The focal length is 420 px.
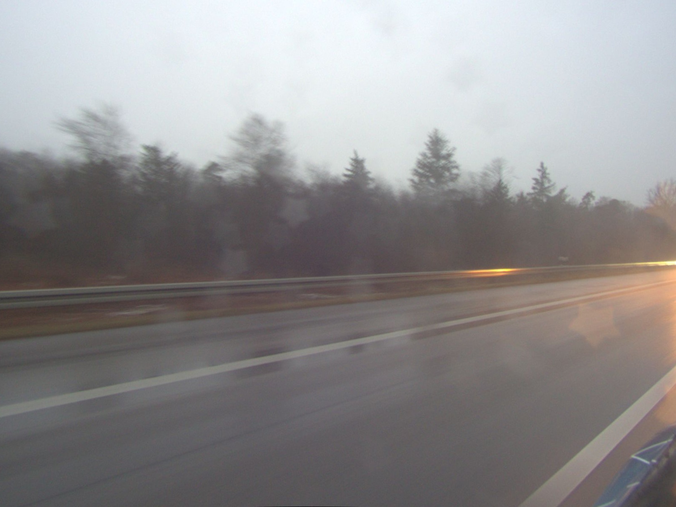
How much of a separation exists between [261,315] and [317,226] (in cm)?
2562

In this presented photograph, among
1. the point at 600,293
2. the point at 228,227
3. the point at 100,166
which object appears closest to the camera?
the point at 600,293

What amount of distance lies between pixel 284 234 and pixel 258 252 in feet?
33.0

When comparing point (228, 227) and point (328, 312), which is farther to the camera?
point (228, 227)

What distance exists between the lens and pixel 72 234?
33994mm

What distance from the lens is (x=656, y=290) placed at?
56.4 ft

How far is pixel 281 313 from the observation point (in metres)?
10.0

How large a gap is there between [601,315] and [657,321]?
3.38 feet

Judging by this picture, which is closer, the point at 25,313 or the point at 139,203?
the point at 25,313

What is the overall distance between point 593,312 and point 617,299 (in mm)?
3754

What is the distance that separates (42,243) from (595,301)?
50.4 metres

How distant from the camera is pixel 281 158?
1.86 metres

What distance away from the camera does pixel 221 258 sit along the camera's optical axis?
38.4m

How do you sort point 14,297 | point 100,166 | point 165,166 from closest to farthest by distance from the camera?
point 14,297 < point 100,166 < point 165,166

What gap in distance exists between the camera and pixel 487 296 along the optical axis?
45.6 feet

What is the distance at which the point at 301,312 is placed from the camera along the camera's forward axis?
10372 millimetres

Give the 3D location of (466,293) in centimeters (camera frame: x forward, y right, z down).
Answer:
(1496, 444, 133)

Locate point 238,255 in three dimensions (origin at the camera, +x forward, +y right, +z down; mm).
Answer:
(34570, -8343, 203)

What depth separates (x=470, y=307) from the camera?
1151 cm

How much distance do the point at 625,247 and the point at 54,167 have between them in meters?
84.0

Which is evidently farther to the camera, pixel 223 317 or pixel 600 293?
pixel 600 293

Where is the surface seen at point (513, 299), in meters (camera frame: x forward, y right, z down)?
(13.59, 5.47, 1.38)

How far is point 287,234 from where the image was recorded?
4102 centimetres
